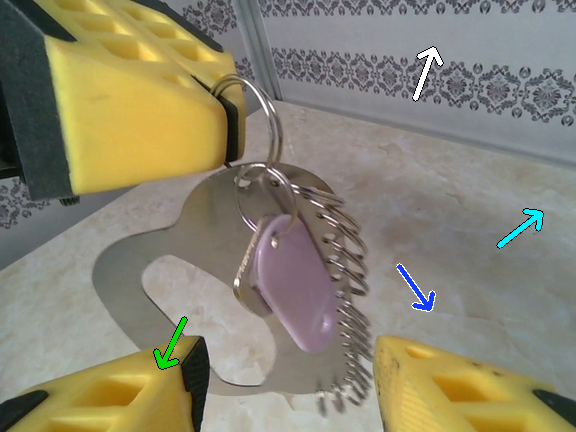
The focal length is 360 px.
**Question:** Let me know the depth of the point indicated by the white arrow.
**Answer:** 52.3 centimeters

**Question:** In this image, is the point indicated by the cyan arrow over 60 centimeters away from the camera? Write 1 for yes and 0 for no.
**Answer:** 0

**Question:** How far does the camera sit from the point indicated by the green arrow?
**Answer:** 7.3 centimeters

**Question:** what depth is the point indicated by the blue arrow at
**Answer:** 35.3 centimeters

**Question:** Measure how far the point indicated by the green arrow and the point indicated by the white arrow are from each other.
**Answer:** 58.4 centimeters

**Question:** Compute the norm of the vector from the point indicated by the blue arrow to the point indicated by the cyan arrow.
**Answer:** 18.5 centimeters

